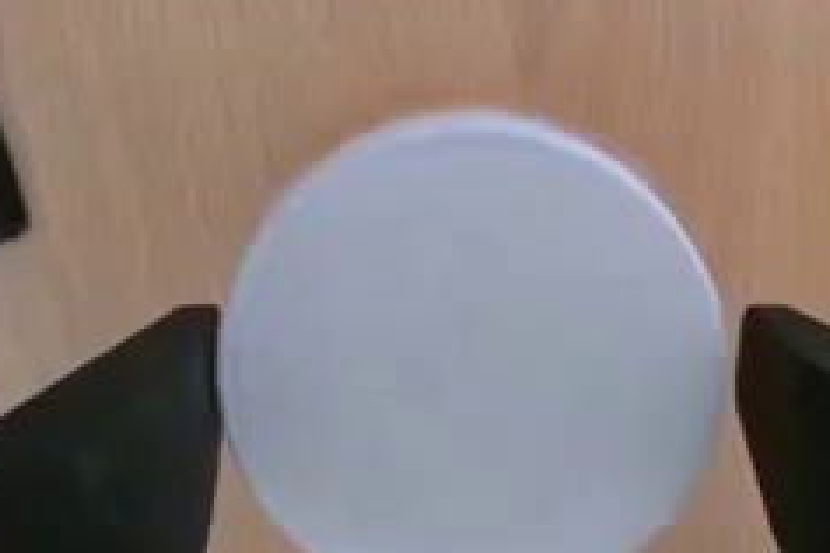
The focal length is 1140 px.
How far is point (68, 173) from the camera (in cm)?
16.3
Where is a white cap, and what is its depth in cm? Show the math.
Position in the image: (471, 344)
Opposite edges: (295, 188), (647, 540)
Size in the image = √((647 − 295)² + (540 − 188)²) = 498 px
Physical size ≈ 4.2 cm
Distance from the camera = focal length × physical size ÷ size in the image = 1140 × 4.2 ÷ 498 = 9.6 cm
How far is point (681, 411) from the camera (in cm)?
9.4
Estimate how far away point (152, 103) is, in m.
0.16
